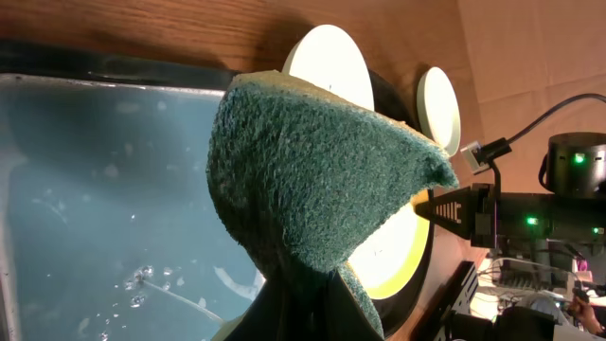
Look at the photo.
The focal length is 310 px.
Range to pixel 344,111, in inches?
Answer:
Its depth is about 3.1 in.
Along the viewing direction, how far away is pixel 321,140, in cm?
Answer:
Approximately 8.0 cm.
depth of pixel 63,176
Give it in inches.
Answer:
Close to 7.6 in.
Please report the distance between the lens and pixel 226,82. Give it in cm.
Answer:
It's roughly 27.9 cm from the lens.
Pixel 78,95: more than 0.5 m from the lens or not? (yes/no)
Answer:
No
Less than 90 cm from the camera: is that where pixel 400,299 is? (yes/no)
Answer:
Yes
